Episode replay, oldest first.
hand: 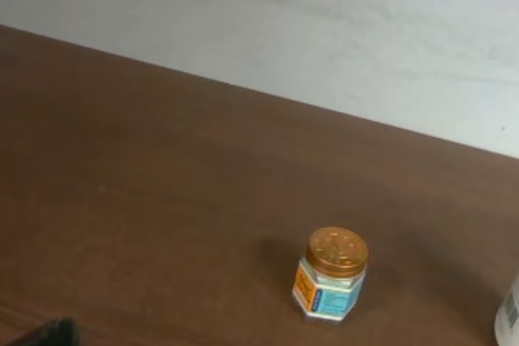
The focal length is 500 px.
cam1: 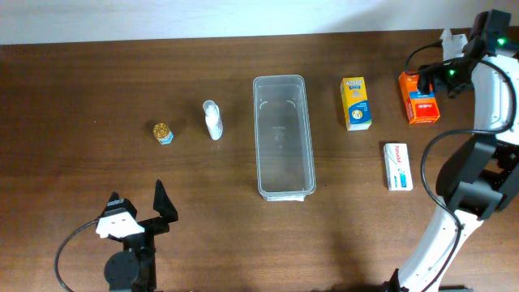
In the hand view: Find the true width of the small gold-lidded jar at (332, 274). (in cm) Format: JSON {"answer_cm": 4.2}
